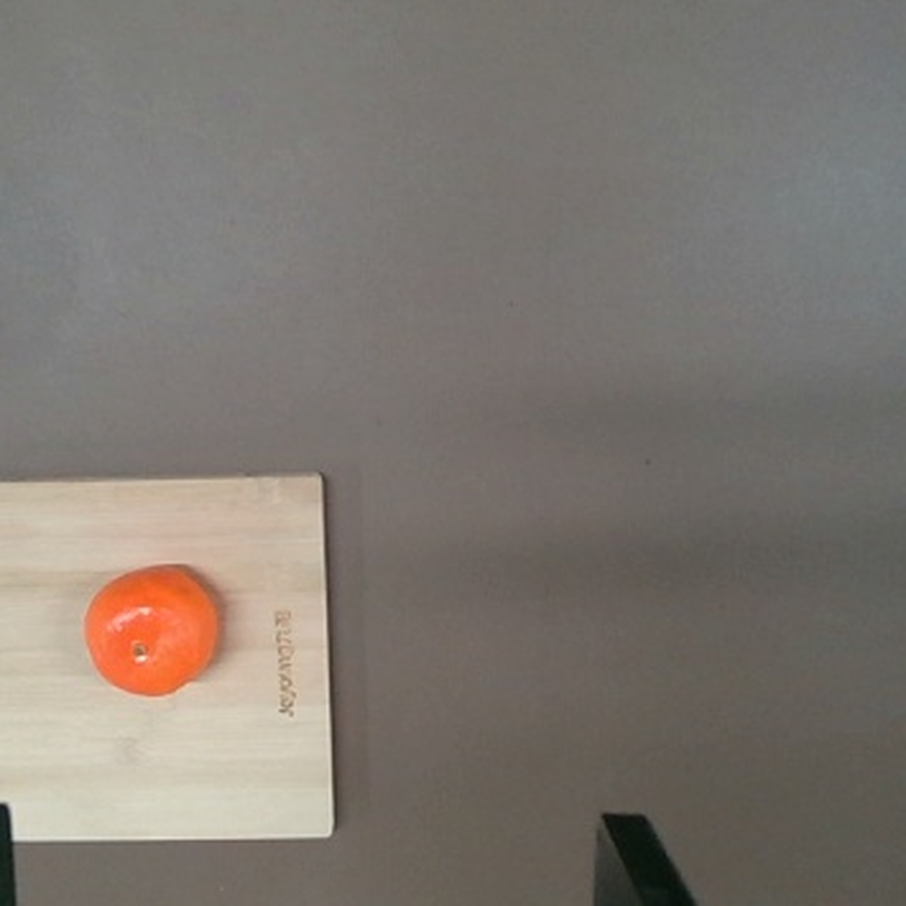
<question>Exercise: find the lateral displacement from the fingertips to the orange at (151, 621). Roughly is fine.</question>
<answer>I'd say 112 millimeters to the left.</answer>
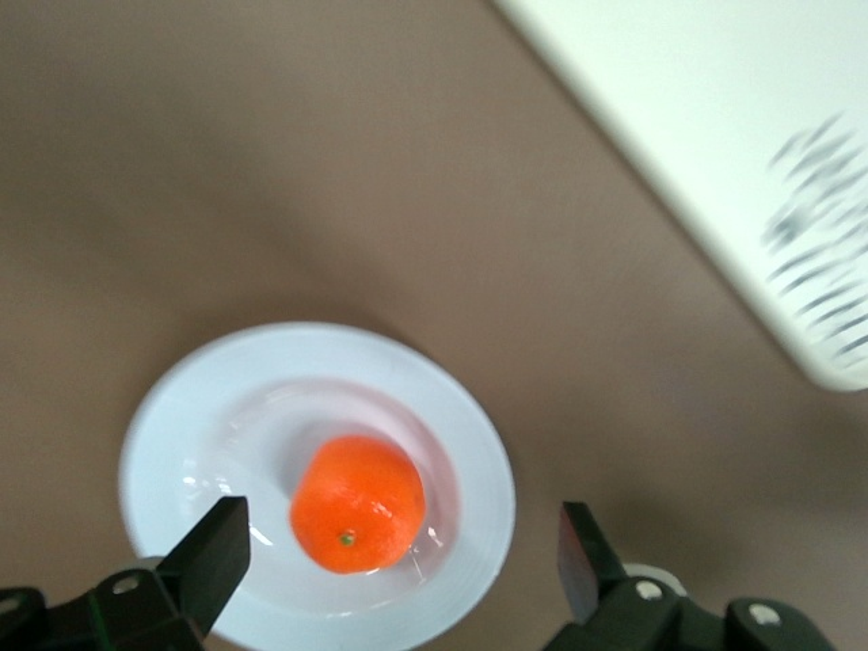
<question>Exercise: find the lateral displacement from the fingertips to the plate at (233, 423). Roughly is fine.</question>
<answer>I'd say 105 millimeters to the left.</answer>
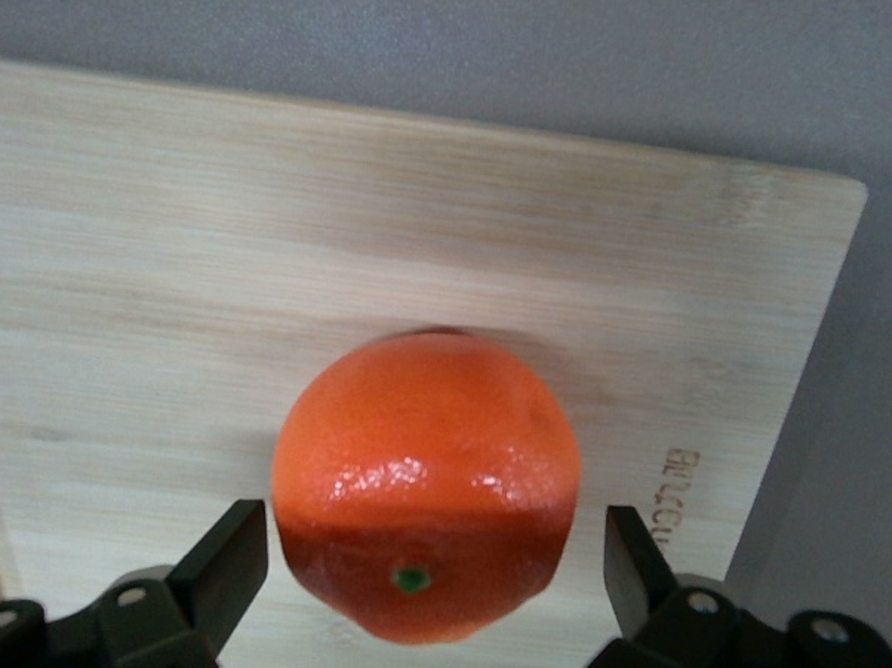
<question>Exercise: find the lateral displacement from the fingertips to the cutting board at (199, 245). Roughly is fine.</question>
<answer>I'd say 64 millimeters to the left.</answer>
